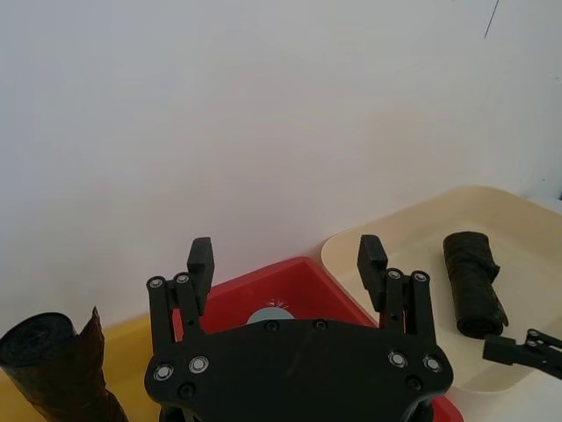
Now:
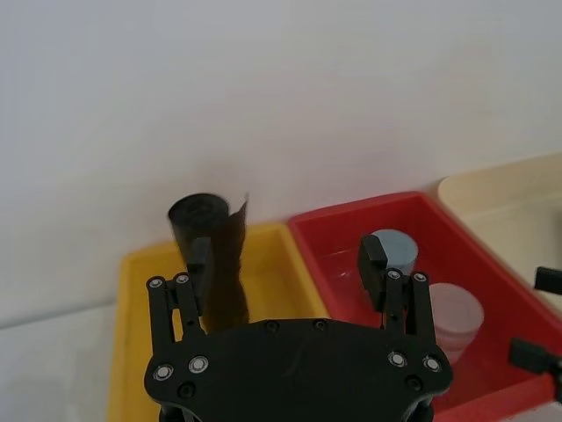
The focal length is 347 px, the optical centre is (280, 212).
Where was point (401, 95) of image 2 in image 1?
[265, 173]
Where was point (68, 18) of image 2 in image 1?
out of view
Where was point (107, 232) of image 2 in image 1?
out of view
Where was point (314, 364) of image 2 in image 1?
on the gripper
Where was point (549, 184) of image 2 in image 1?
[421, 231]
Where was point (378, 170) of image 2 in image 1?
[257, 243]
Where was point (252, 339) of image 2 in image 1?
on the gripper
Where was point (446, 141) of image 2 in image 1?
[320, 206]
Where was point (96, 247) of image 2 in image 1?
out of view
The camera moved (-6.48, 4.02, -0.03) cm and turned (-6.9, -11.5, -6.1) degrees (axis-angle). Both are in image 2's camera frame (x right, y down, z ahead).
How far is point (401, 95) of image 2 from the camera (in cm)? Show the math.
In image 1: (265, 173)
Lens distortion: small
With the camera's turn undone = (265, 173) rotated by (6.9, 11.5, 6.1) degrees = (342, 131)
Shift in x = 342 - 401 = -59 px
Pixels from centre = 342 - 280 = 62 px
Depth = (focal length · move right - pixels from centre · move ahead) / shift = (347 · (-6.48) - 62 · (-0.03)) / (-59) = (-2248.56 - (-1.86)) / (-59) = -2246.7 / (-59) = 38.1 cm
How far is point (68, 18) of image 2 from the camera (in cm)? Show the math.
In image 1: out of view, so can't triangulate
Estimated depth ≈ 23.7 cm
